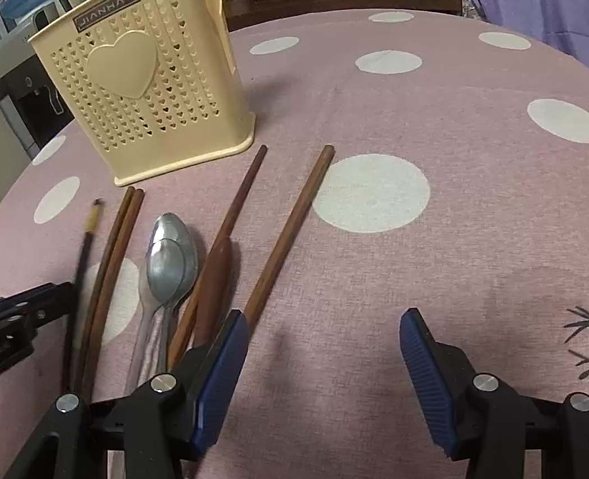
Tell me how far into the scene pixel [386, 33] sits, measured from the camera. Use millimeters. about 387 millimeters
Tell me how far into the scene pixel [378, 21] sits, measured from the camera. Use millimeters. about 433 millimeters
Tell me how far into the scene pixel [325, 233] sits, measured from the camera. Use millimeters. about 189 millimeters
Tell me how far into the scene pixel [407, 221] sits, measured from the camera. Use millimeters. about 181 millimeters
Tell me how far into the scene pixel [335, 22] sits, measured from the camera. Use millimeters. about 466 millimeters
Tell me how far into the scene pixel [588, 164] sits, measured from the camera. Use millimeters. about 171 millimeters
